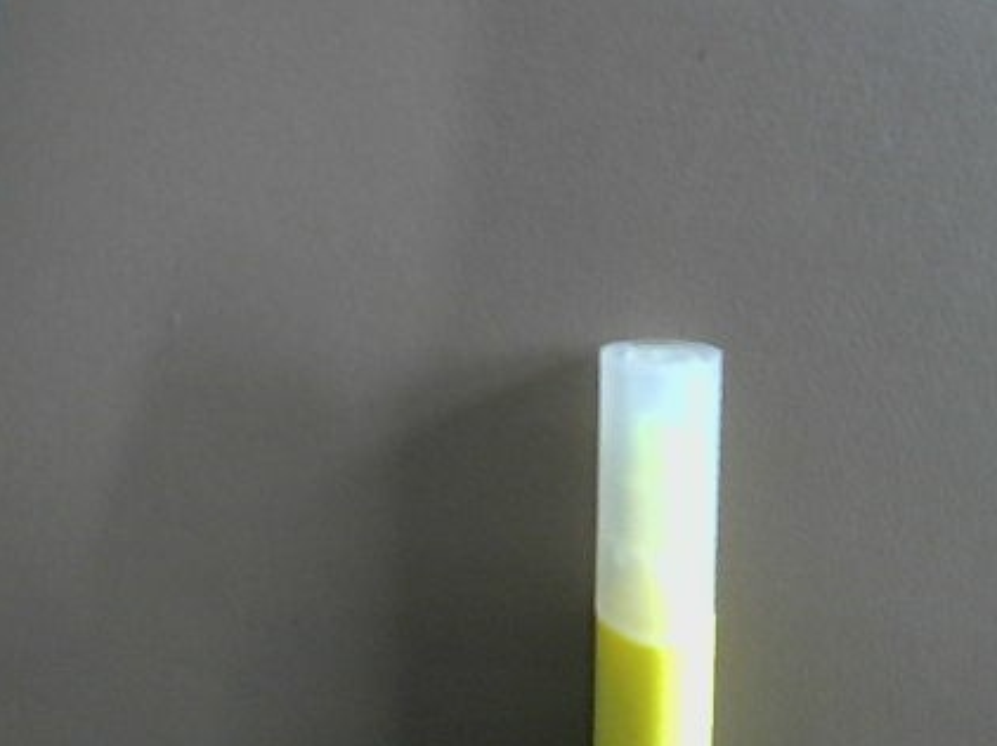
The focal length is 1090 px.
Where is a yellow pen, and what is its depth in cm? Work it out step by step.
Pixel: (657, 385)
Edge pixels: (595, 571), (713, 574)
Size in the image = sqrt((713 - 595)^2 + (574 - 571)^2) = 118 px
True size: about 1.5 cm
Depth = focal length * true size / size in the image = 1090 * 1.5 / 118 = 13.9 cm
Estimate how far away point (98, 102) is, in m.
0.14
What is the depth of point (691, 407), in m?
0.14
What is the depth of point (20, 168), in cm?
14.3
